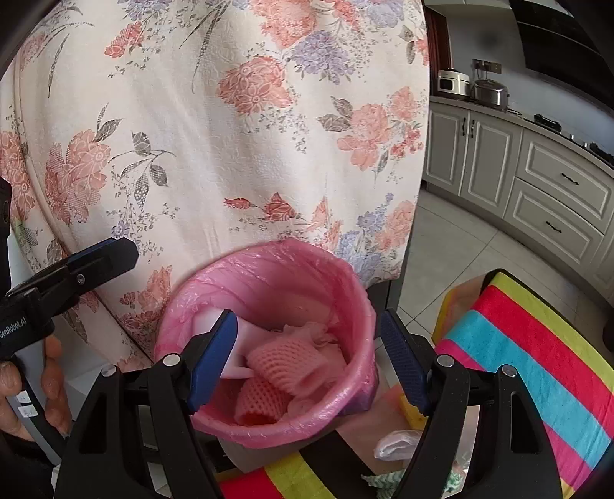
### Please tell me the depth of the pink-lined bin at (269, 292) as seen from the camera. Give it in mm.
358 mm

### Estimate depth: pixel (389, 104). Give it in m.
0.318 m

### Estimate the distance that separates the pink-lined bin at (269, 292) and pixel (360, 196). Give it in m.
0.219 m

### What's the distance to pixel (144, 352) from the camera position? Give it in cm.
28.0 cm

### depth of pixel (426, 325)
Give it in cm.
90.2 cm

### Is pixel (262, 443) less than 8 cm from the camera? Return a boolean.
false

